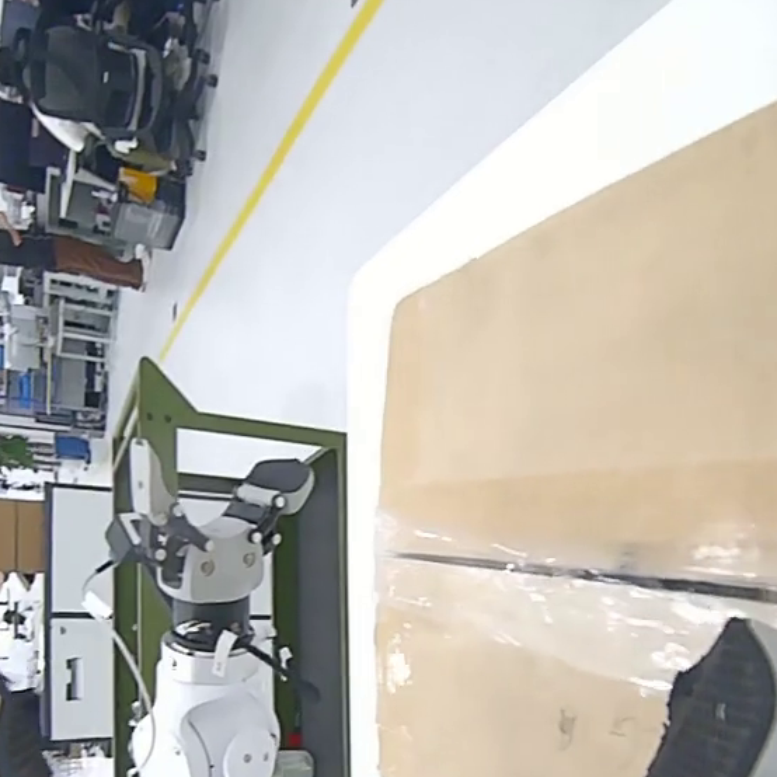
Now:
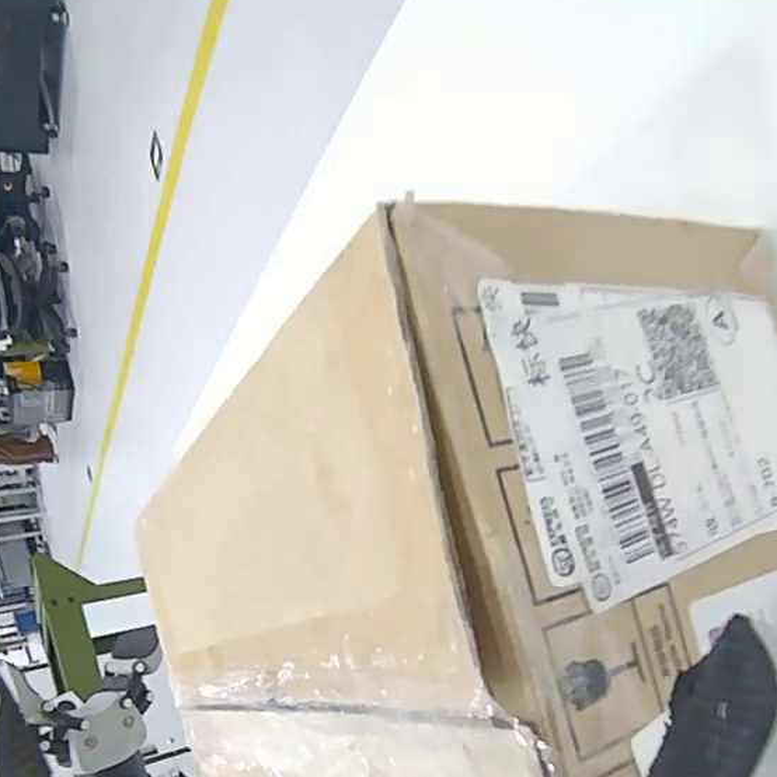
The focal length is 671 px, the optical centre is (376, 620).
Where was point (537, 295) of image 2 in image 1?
out of view
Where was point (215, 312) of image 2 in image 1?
[368, 171]
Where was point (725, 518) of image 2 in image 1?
out of view
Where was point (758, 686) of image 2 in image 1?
on the gripper
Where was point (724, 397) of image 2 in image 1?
out of view
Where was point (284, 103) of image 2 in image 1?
out of view
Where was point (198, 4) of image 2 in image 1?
out of view
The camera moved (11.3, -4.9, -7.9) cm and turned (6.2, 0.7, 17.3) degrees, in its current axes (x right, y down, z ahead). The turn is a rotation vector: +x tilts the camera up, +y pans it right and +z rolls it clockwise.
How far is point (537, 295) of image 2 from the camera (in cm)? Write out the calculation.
Same point in image 1: out of view, so can't triangulate
Estimated depth ~ 15.9 cm
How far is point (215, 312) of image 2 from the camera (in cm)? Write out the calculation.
Same point in image 1: (368, 171)
Lens distortion: too large to triangulate
Estimated depth ~ 214.5 cm
